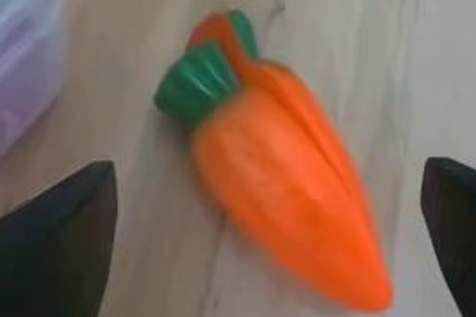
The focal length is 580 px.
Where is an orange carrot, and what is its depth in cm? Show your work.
Location: (279, 187)
Edge pixels: (179, 61), (376, 310)
Apparent span = √((376 - 179)² + (310 - 61)²) = 318 px
Physical span ≈ 8.9 cm
Depth = focal length · physical span / apparent span = 580 · 8.9 / 318 = 16.2 cm
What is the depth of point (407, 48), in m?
0.21
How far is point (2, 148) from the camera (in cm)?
18.4
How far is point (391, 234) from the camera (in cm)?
18.4
